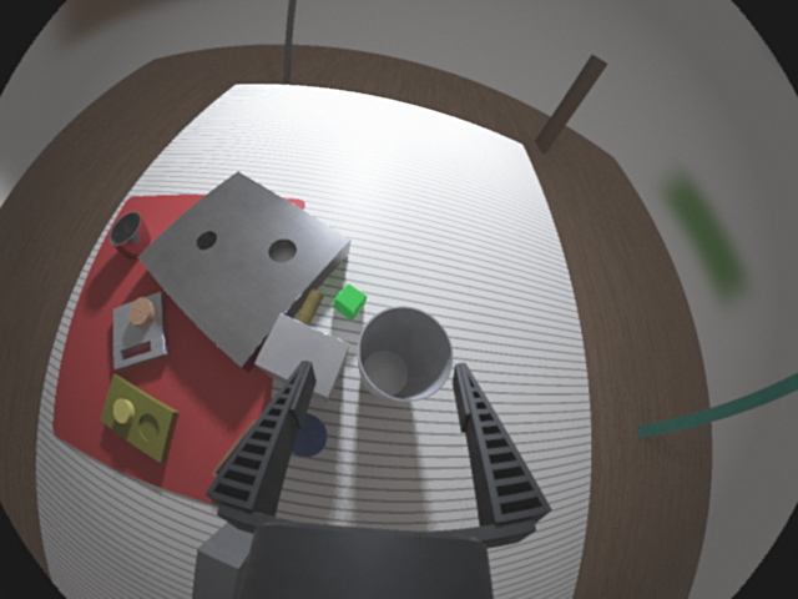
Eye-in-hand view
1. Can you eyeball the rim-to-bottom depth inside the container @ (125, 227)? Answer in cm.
3
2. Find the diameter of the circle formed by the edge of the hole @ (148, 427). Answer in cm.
3
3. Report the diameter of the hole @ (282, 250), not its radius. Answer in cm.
3
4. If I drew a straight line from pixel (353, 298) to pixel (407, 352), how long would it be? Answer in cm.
7
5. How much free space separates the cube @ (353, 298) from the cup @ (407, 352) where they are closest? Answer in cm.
4
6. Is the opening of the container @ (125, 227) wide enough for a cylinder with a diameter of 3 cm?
Yes
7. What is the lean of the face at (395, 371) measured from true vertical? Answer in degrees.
90
